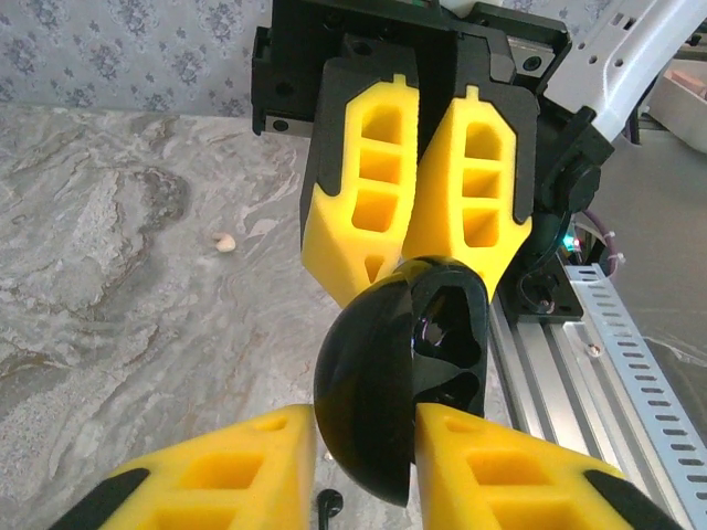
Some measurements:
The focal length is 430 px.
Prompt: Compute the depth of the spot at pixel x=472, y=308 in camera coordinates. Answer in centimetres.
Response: 9.2 centimetres.

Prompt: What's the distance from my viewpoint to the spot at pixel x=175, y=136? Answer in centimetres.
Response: 54.8 centimetres.

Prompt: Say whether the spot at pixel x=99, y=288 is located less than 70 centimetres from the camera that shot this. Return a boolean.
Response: True

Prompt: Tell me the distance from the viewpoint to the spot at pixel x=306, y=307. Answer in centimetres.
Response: 37.3 centimetres.

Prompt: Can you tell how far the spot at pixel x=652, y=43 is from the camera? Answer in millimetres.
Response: 285 millimetres.

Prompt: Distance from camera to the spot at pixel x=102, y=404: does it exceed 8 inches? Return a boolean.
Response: True

